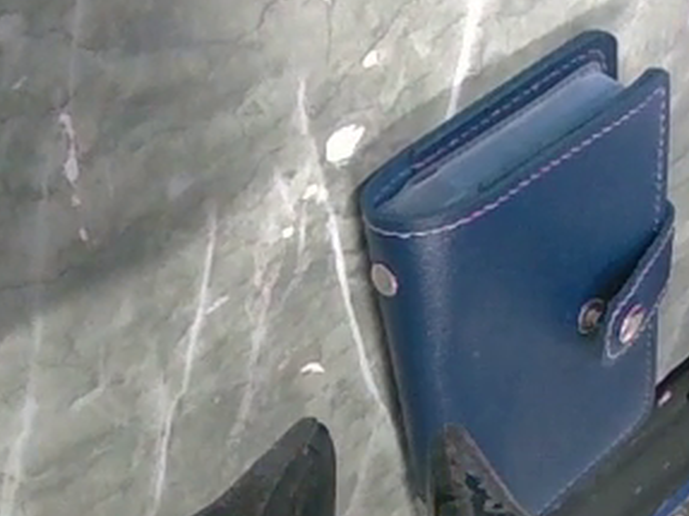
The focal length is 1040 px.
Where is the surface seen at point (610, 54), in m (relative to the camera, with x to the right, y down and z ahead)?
(0.058, -0.044, 0.222)

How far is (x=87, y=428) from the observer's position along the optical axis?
0.573ft

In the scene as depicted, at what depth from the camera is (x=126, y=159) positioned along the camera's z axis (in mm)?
159

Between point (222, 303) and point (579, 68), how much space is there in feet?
0.299

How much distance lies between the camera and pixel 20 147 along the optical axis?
147 mm

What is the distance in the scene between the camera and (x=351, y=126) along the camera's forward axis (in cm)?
18.6

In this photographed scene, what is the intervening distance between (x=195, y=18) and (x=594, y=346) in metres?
0.128

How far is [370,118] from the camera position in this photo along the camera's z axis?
0.619ft

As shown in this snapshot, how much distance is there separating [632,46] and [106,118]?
0.130 metres

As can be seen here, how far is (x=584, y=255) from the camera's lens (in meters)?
0.221

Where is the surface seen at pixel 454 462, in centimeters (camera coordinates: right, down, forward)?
(1.3, 2.4, 12.0)

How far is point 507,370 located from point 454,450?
9.8 cm

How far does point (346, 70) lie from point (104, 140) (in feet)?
0.151

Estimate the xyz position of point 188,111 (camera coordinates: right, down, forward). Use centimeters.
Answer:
(-2.3, -2.2, 16.3)

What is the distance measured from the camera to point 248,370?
7.65 inches

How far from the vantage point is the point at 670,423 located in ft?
1.101

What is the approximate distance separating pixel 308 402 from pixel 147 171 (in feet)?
0.219

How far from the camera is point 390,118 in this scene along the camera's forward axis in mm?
192
